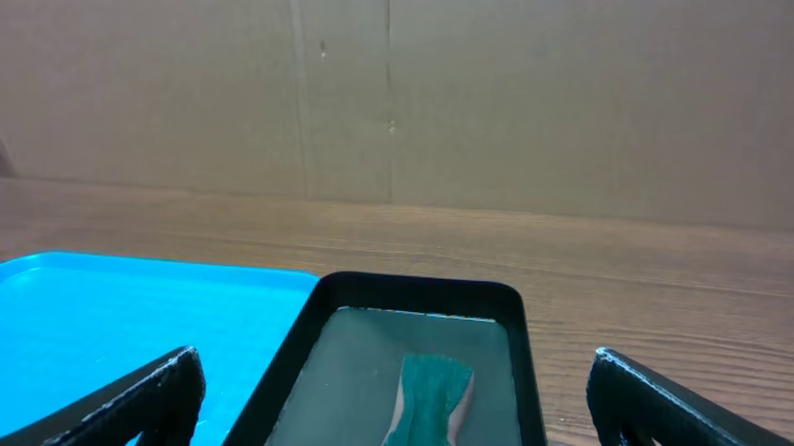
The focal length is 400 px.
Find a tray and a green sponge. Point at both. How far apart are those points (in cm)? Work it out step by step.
Tray: at (101, 311), depth ≈ 41.2 cm
Green sponge: at (437, 379), depth ≈ 28.8 cm
Gap in the image plane ≈ 33.4 cm
Depth gap = 41.2 − 28.8 = 12.4 cm
Total distance = √(gap in the image plane² + depth gap²) = √(33.4² + 12.4²) = 35.6 cm
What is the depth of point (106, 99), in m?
0.707
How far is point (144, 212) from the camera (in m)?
0.652
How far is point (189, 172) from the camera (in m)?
0.730
